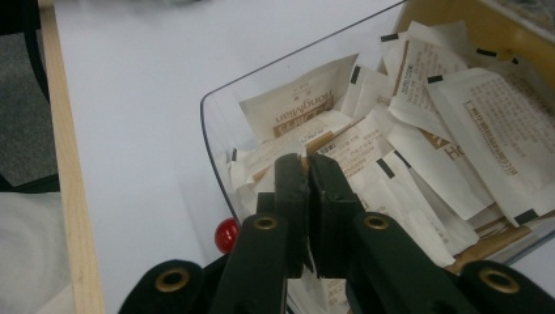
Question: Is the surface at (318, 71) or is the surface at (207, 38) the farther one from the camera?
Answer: surface at (207, 38)

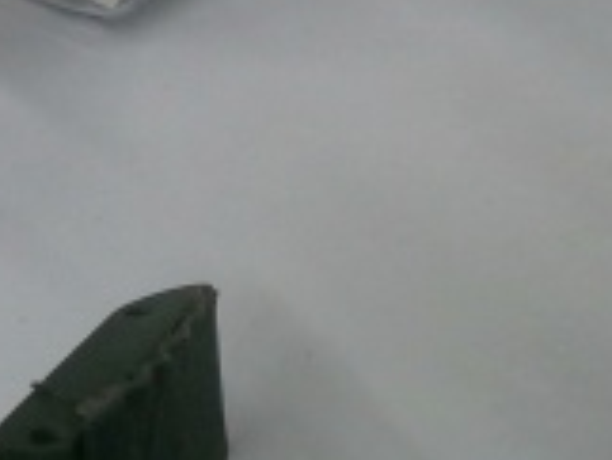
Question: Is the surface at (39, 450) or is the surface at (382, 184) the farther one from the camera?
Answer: surface at (382, 184)

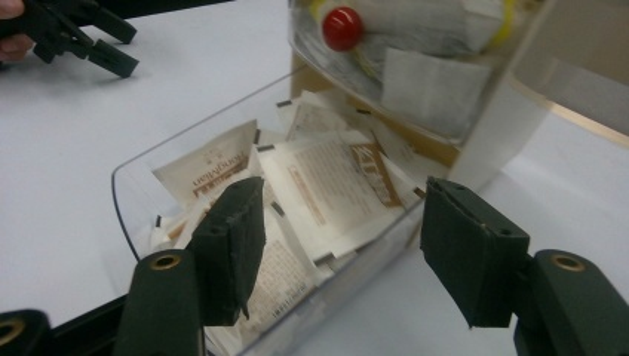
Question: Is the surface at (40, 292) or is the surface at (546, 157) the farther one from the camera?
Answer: surface at (546, 157)

